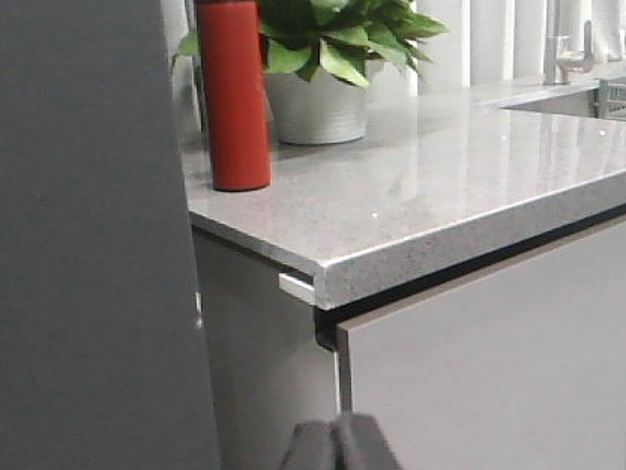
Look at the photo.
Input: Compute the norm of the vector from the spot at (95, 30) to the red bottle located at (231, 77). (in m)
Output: 0.449 meters
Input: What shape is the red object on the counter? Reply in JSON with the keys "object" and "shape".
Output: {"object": "red object on the counter", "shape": "cylinder"}
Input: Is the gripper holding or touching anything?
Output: No, the gripper looks empty and doesn't appear to be touching anything.
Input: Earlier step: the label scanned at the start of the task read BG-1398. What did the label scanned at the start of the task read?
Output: The scanned label read BG-1398.
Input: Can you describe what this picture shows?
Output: A speckled grey kitchen counter with a red cylindrical object and a leafy plant in a pale pot on it, a sink and tap further back, and a dark grey panel on the left.
